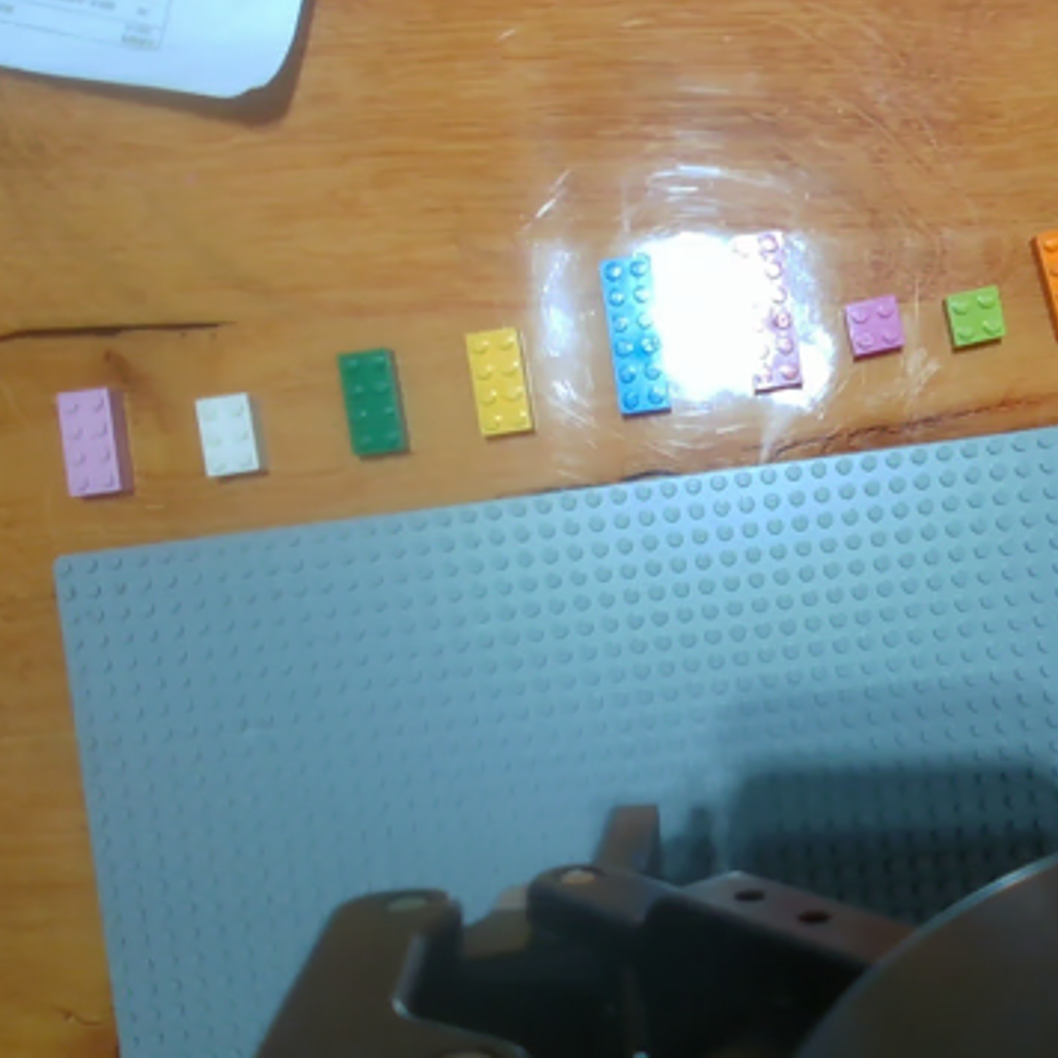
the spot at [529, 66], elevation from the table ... 0 cm
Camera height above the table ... 43 cm
